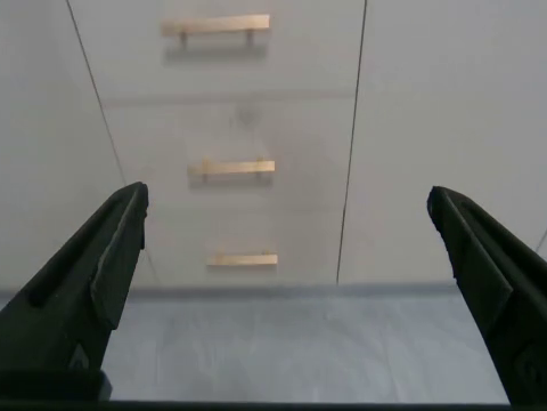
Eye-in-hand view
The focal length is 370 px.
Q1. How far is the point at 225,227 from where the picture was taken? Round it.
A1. About 31 in.

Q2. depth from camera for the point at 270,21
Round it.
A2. Depth: 21 in.

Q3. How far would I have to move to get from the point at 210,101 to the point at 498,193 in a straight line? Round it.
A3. It comes to 23 in.

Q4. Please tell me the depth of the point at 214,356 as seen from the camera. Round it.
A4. Estimated at 33 in.

